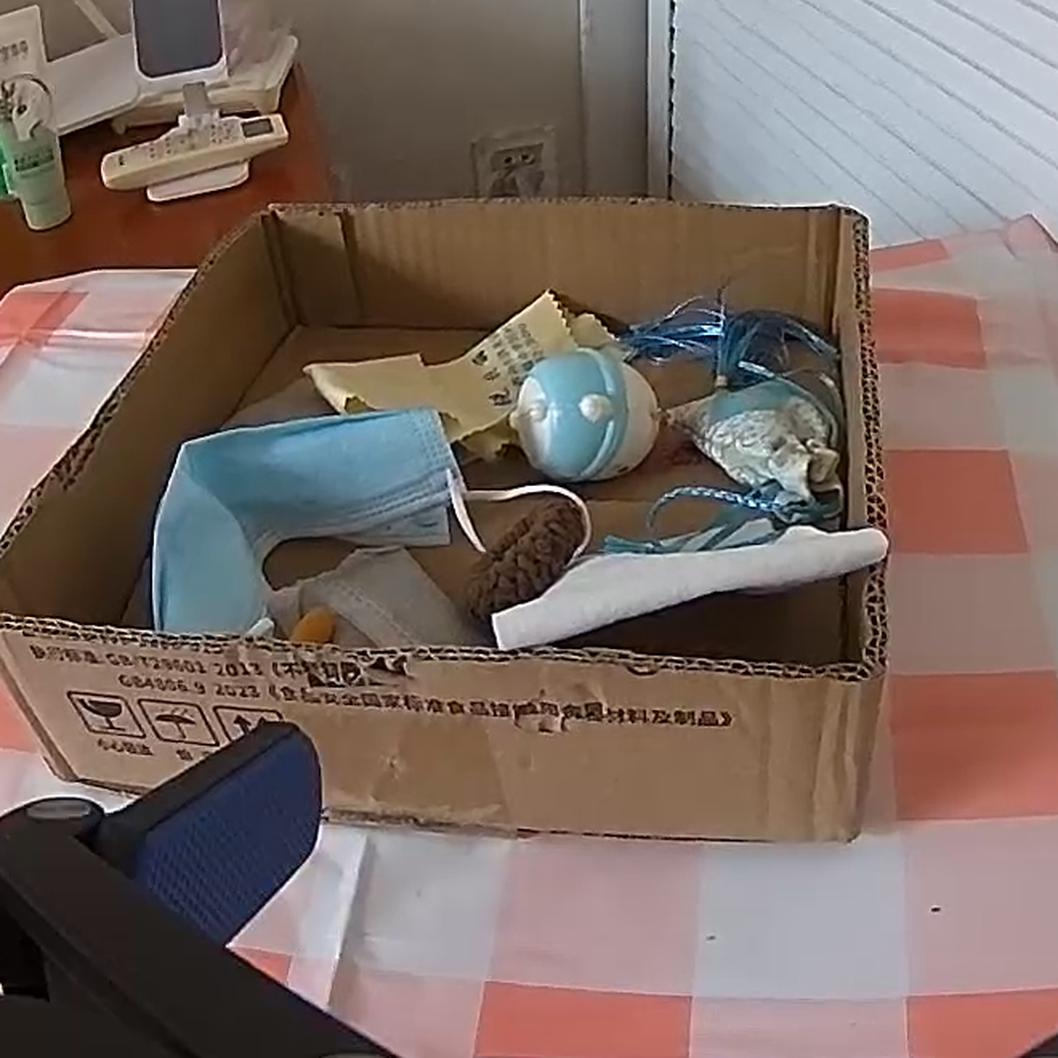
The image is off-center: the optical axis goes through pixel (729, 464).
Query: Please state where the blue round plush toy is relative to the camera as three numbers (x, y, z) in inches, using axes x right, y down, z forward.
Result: (-1.6, -0.7, 15.5)
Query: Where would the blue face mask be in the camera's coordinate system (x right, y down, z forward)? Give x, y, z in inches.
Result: (-5.1, 0.2, 14.7)
